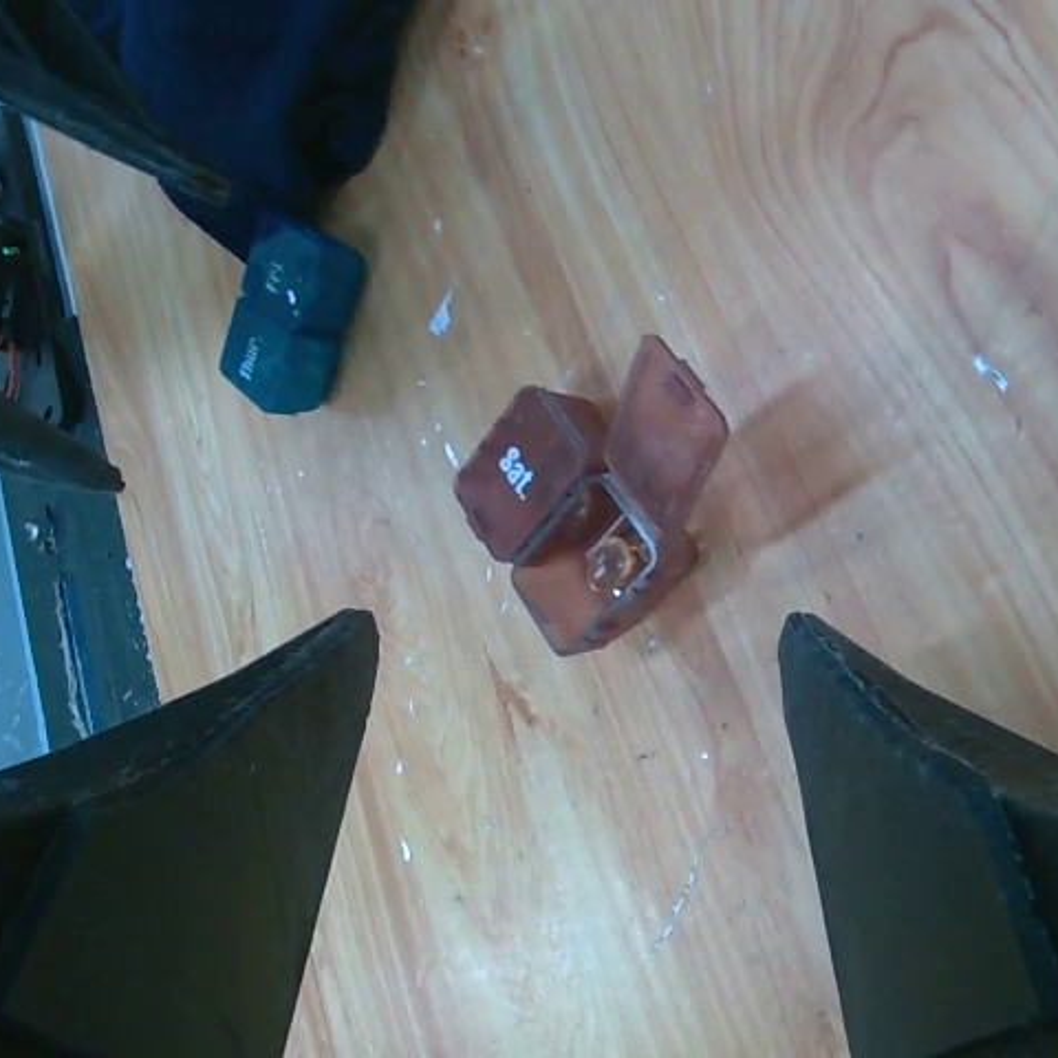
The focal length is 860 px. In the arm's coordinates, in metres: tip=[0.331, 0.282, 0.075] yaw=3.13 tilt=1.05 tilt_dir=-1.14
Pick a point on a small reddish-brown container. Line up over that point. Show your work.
Small reddish-brown container: at (571, 501)
Spot straight below the gripper: (738, 616)
Error right in the picture: about -0.031 m
Error up in the picture: about 0.026 m
Picture right, in the arm's axes = (cos(yaw), sin(yaw)) = (cos(3.13), sin(3.13)) = (-1.000, 0.012)
Picture up, in the arm's axes = (-sin(yaw), cos(yaw)) = (-0.012, -1.000)
Move = error right * picture right + error up * picture up = -0.031 * (-1.000, 0.012) + 0.026 * (-0.012, -1.000) = (0.031, -0.026) m
Goal = tip + move = (0.331, 0.282) + (0.031, -0.026) = (0.362, 0.256) m
Length of the move = sqrt(0.031^2 + (-0.026)^2) = 0.040 m
Lined up to begin with (within 0.02 m)? 0.040 >= 0.02, so no
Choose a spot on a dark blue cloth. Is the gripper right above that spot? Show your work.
Dark blue cloth: at (270, 89)
Spot straight below the gripper: (738, 616)
Error right in the picture: about -0.130 m
Error up in the picture: about 0.149 m
Picture right, in the arm's axes = (cos(yaw), sin(yaw)) = (cos(3.13), sin(3.13)) = (-1.000, 0.012)
Picture up, in the arm's axes = (-sin(yaw), cos(yaw)) = (-0.012, -1.000)
Move = error right * picture right + error up * picture up = -0.130 * (-1.000, 0.012) + 0.149 * (-0.012, -1.000) = (0.128, -0.151) m
Goal = tip + move = (0.331, 0.282) + (0.128, -0.151) = (0.459, 0.131) m
Length of the move = sqrt(0.128^2 + (-0.151)^2) = 0.198 m
Lined up (within 0.02 m)? 0.198 >= 0.02, so no
